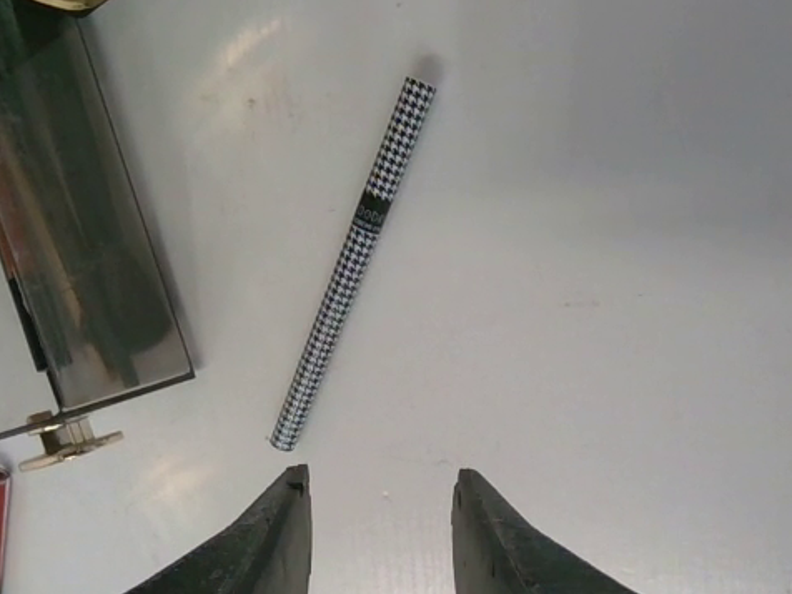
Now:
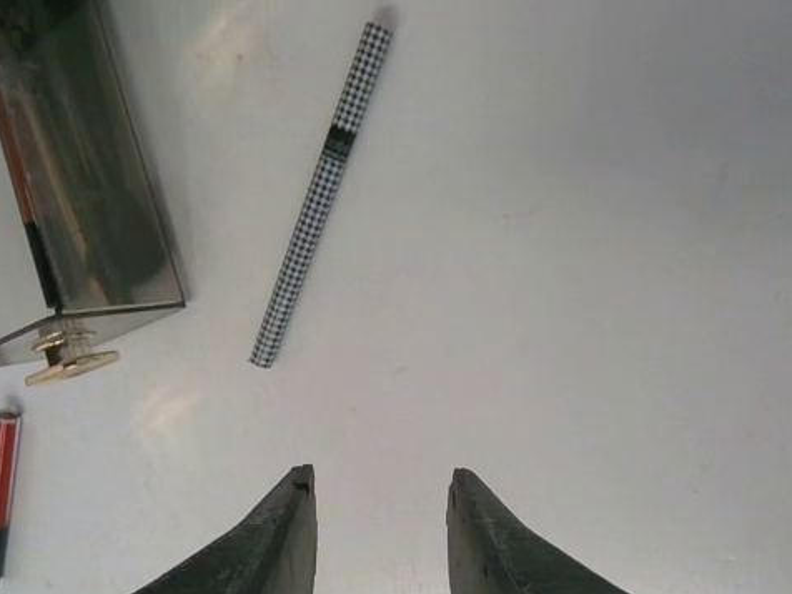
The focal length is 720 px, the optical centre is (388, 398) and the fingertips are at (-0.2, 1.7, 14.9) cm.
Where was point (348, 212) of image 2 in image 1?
[382, 282]
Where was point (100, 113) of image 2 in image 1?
[92, 163]
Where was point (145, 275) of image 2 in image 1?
[148, 343]
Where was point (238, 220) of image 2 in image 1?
[254, 285]
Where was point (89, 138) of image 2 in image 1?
[80, 194]
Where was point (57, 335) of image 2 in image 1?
[52, 418]
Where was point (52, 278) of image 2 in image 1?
[39, 344]
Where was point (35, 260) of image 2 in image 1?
[22, 322]
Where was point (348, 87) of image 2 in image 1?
[384, 151]
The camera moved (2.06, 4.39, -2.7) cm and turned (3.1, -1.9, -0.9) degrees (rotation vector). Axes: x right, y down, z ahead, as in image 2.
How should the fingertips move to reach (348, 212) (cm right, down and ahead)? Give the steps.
Match in image 1: (382, 282)
Lens distortion: small
With the camera's turn undone = (382, 282) rotated by (-3.1, 1.9, 0.9) degrees = (407, 322)
Disparity in y = 322 − 212 = 110 px
Pixels from centre = 322 − 398 = -76 px
Depth = (focal length × move down − pixels from centre × move ahead) ÷ disparity = (720 × 4.39 − (-76) × (-2.7)) ÷ 110 = (3160.8 − 205.2) ÷ 110 = 2955.6 ÷ 110 = 26.9 cm
Right of the camera = (x − centre x) × depth ÷ focal length = (348 − 388) × 26.9 ÷ 720 = -1.5 cm
Down from the camera = (y − centre y) × depth ÷ focal length = (212 − 398) × 26.9 ÷ 720 = -6.9 cm
From the fingertips = (right, down, depth) − fingertips = (-1.5, -6.9, 26.9) − (-0.2, 1.7, 14.9) = (-1.3, -8.6, 12.0) cm
Between the fingers? no
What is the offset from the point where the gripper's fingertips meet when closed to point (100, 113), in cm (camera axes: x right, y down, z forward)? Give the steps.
Match in image 1: (92, 163)
Lens distortion: small
With the camera's turn undone = (92, 163) rotated by (-3.1, 1.9, 0.9) degrees = (127, 204)
Disparity in y = 204 − 113 = 91 px
Pixels from centre = 204 − 398 = -194 px
Depth = (focal length × move down − pixels from centre × move ahead) ÷ disparity = (720 × 4.39 − (-194) × (-2.7)) ÷ 91 = (3160.8 − 523.8) ÷ 91 = 2637 ÷ 91 = 29.0 cm
Right of the camera ≈ -11.7 cm
Down from the camera ≈ -11.6 cm
From the fingertips = (right, down, depth) − fingertips = (-11.7, -11.6, 29.0) − (-0.2, 1.7, 14.9) = (-11.5, -13.3, 14.1) cm
Between the fingers? no
